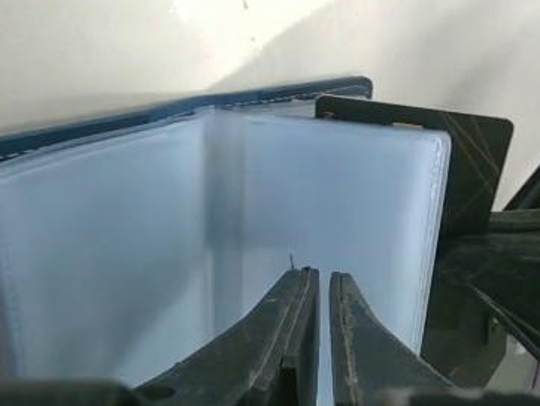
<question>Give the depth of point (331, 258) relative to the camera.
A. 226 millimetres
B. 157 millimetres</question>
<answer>B. 157 millimetres</answer>
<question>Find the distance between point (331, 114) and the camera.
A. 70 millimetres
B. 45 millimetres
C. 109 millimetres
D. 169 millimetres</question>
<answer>D. 169 millimetres</answer>
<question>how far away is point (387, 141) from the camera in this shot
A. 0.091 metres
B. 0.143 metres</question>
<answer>B. 0.143 metres</answer>
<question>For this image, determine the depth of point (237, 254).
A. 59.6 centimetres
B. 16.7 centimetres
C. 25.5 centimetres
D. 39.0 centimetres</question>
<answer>B. 16.7 centimetres</answer>
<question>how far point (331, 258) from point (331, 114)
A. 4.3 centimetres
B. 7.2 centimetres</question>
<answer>A. 4.3 centimetres</answer>
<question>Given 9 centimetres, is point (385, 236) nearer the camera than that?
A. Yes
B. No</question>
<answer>B. No</answer>
